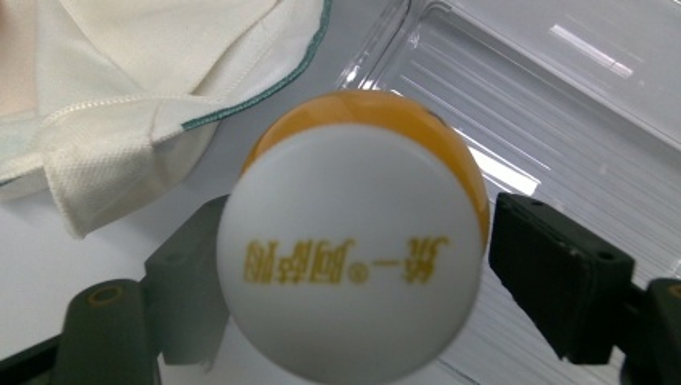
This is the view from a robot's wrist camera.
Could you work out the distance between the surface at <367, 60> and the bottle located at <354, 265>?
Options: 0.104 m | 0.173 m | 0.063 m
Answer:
0.173 m
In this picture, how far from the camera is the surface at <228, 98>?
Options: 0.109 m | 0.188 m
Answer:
0.109 m
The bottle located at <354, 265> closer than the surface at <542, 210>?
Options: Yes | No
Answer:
Yes
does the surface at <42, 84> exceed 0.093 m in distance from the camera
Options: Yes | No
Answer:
Yes
